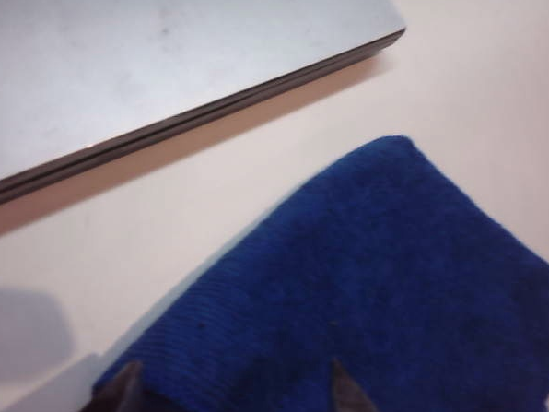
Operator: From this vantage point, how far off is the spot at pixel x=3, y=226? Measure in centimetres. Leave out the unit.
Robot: 14.6
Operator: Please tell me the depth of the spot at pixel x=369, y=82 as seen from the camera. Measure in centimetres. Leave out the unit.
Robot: 22.4
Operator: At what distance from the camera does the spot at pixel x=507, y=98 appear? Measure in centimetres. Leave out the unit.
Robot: 25.6
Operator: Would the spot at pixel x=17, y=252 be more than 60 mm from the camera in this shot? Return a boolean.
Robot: True
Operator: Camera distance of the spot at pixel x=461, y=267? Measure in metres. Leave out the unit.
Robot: 0.185
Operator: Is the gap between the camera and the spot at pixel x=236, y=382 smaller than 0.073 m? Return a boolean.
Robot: False
